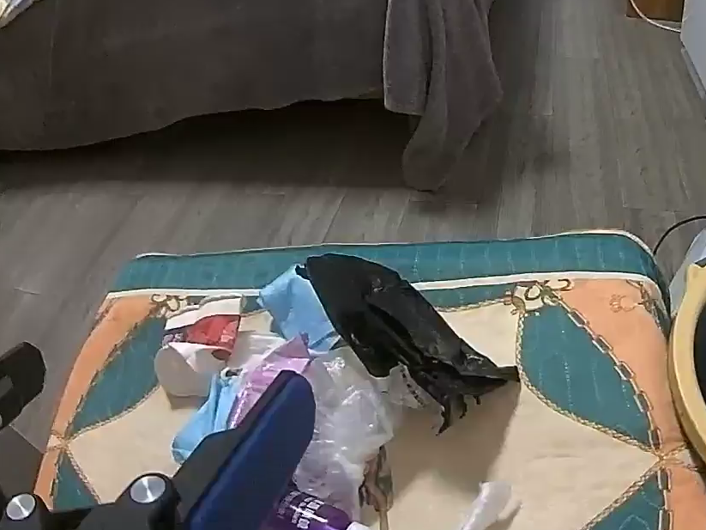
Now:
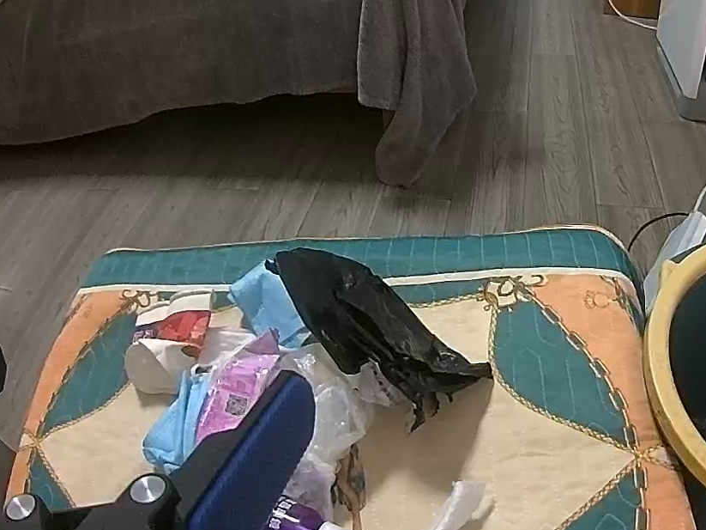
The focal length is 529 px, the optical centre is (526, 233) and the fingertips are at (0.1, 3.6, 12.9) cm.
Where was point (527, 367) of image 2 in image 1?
[553, 370]
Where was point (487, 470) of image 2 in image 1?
[514, 471]
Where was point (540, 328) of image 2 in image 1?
[566, 332]
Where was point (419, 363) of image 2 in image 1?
[447, 366]
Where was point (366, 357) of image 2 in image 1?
[395, 361]
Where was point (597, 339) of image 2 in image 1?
[622, 342]
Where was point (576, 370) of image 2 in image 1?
[601, 373]
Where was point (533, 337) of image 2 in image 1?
[559, 340]
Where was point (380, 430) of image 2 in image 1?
[408, 432]
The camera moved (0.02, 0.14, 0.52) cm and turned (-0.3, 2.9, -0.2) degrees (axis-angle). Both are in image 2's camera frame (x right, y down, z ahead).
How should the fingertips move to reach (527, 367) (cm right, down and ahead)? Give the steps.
Same point in image 1: (553, 370)
Lens distortion: small
With the camera's turn undone = (553, 370) rotated by (0.3, -2.9, 0.2) degrees = (526, 367)
Shift in x = 526 − 527 = -1 px, too small to triangulate
Depth ≈ 35.9 cm
Right of the camera ≈ 0.0 cm
Down from the camera ≈ 9.3 cm
From the fingertips = (right, down, depth) − fingertips = (0.0, 9.3, 35.9) − (0.1, 3.6, 12.9) = (-0.1, 5.7, 23.0) cm
Would the fingertips close on that exact spot? no
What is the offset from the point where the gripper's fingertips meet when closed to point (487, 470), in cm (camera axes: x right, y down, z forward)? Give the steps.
Same point in image 1: (514, 471)
Lens distortion: too large to triangulate
Depth ≈ 30.4 cm
Right of the camera ≈ -2.4 cm
Down from the camera ≈ 14.7 cm
From the fingertips = (right, down, depth) − fingertips = (-2.4, 14.7, 30.4) − (0.1, 3.6, 12.9) = (-2.5, 11.1, 17.5) cm
Would the fingertips close on that exact spot? no
